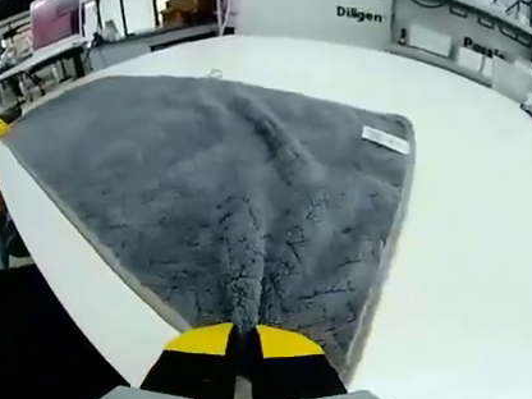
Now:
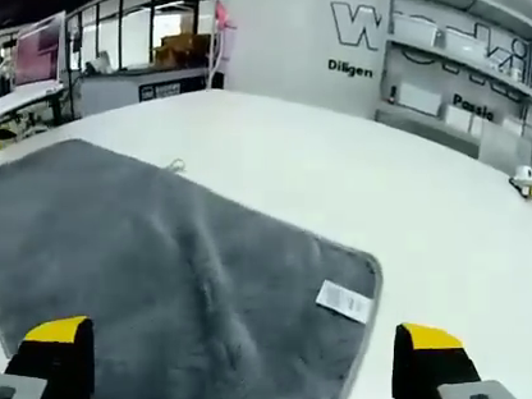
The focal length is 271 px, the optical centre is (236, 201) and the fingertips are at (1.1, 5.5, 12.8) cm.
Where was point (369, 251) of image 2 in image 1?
[397, 113]
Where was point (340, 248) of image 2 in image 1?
[372, 113]
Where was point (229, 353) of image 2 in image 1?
[297, 157]
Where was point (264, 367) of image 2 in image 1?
[328, 173]
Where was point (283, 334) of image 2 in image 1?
[338, 156]
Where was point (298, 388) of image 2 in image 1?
[361, 186]
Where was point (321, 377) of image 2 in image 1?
[379, 180]
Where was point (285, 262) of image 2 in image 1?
[328, 117]
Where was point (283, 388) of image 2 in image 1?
[348, 187]
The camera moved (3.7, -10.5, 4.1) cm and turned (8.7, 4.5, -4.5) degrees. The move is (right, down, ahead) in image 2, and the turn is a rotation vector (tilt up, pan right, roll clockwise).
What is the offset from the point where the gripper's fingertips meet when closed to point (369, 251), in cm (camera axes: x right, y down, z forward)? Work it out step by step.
Same point in image 1: (397, 113)
Lens distortion: too large to triangulate
Estimated depth: about 28.7 cm
Right of the camera: about 15.6 cm
Down from the camera: about 5.8 cm
From the fingertips = (right, down, depth) - fingertips = (15.6, 5.8, 28.7) - (1.1, 5.5, 12.8) = (14.5, 0.3, 15.9) cm
Between the fingers? no
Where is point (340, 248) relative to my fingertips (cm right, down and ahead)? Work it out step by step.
Same point in image 1: (372, 113)
Lens distortion: too large to triangulate
Estimated depth: about 28.7 cm
Right of the camera: about 11.8 cm
Down from the camera: about 5.3 cm
From the fingertips = (right, down, depth) - fingertips = (11.8, 5.3, 28.7) - (1.1, 5.5, 12.8) = (10.7, -0.2, 15.9) cm
Between the fingers? no
